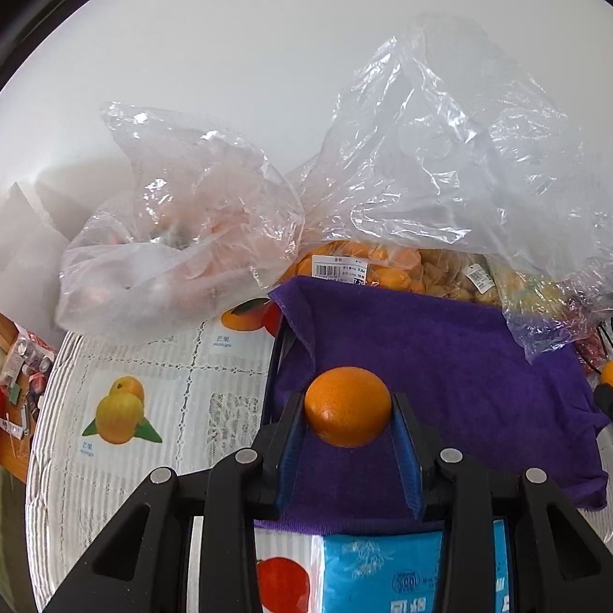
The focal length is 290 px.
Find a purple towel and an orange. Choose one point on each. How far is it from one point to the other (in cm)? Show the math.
Purple towel: pixel (447, 368), depth ~ 26.8 cm
Orange: pixel (348, 407), depth ~ 10.6 cm
Difference in the image plane ~ 9.7 cm
Depth difference = 26.8 - 10.6 = 16.2 cm
Straight-line distance = sqrt(difference in the image plane**2 + depth difference**2) = sqrt(9.7**2 + 16.2**2) = 18.9 cm
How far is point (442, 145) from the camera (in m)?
0.096
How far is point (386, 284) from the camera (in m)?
0.277
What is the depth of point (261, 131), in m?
0.261
